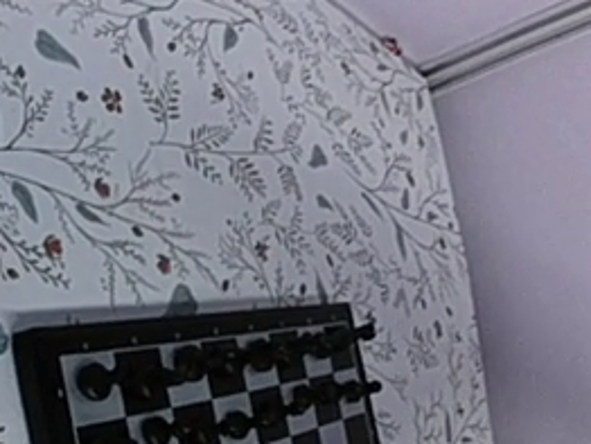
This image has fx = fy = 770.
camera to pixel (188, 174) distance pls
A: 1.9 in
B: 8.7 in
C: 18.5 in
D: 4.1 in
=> C
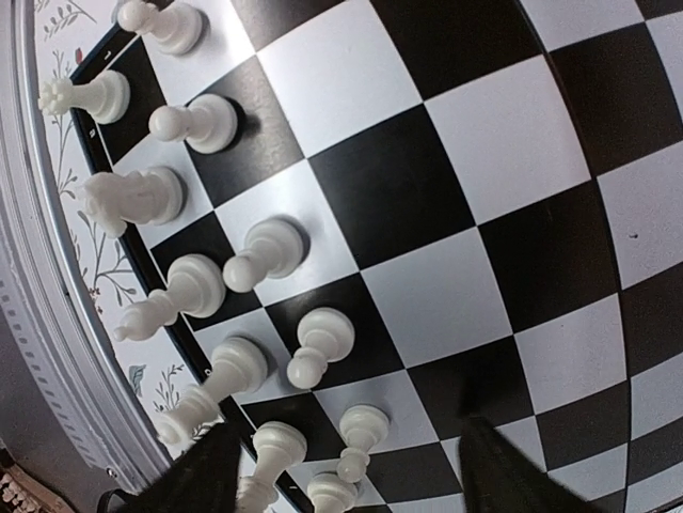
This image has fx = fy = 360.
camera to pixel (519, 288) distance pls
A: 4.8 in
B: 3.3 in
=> B
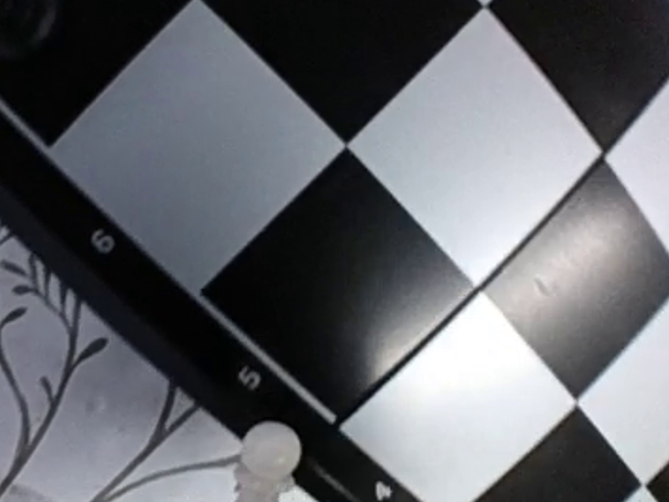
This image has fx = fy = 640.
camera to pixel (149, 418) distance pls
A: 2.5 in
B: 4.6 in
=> B
